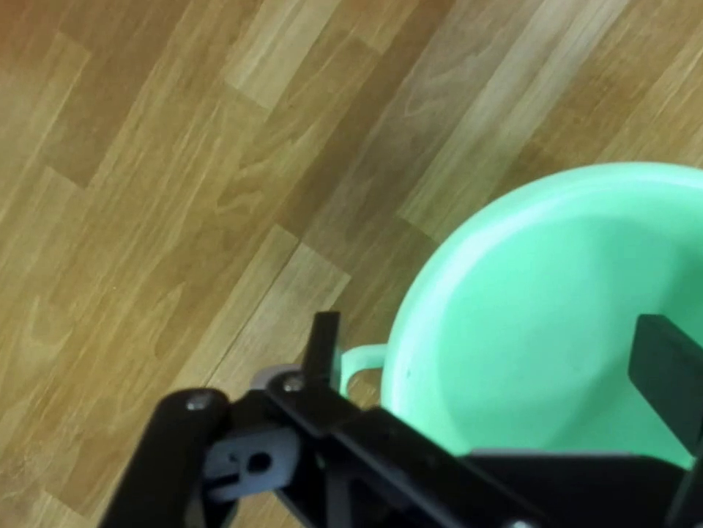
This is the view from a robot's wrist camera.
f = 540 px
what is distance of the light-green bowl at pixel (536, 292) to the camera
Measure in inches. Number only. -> 8.9
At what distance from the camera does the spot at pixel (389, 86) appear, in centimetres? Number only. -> 22.5
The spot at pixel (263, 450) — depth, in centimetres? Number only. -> 11.4
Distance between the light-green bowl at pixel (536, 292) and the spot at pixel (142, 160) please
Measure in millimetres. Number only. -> 184
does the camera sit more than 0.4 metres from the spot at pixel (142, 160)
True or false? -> False
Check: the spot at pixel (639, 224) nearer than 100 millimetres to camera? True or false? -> False
